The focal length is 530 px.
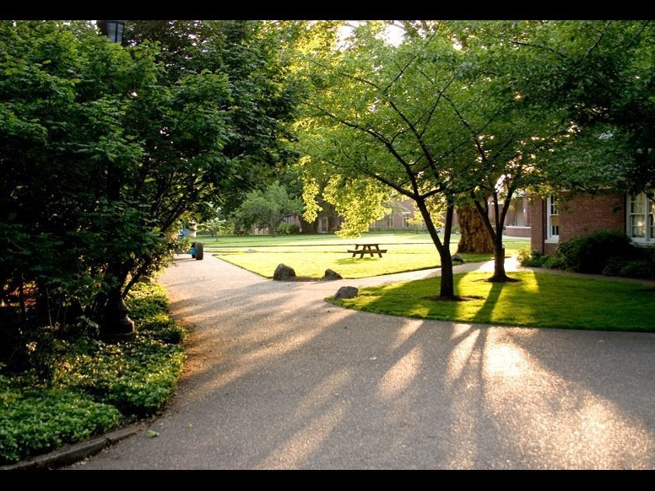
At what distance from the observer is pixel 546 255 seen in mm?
21566

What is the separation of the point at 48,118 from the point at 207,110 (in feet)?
6.20

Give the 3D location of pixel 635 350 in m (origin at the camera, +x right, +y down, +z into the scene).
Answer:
(4.48, 1.53, 7.77)

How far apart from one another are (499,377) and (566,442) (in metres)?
2.05

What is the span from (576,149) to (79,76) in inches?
420

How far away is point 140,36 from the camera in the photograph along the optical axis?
34.6 feet

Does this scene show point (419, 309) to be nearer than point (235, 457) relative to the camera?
No

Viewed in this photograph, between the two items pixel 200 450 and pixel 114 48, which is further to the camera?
pixel 114 48

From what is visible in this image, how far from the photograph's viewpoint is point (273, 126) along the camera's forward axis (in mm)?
9151

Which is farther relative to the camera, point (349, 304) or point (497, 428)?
point (349, 304)

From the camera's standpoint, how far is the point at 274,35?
1058cm

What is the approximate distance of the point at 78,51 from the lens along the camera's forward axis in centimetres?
673

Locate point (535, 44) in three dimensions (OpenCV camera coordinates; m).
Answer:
(2.93, -2.83, 7.52)

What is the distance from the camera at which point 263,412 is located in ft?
17.9

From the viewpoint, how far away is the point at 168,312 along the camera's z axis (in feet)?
39.5

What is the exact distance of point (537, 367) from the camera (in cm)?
693

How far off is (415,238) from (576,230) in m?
31.9

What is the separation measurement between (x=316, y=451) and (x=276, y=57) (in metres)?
7.99

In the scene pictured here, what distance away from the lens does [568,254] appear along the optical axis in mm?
19597

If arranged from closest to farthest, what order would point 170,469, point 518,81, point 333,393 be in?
point 170,469
point 333,393
point 518,81

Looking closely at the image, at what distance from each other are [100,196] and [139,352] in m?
2.32

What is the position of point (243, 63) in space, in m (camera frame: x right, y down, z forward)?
(-1.41, -3.05, 8.97)

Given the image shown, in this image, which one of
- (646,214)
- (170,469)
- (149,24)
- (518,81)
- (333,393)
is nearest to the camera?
(170,469)
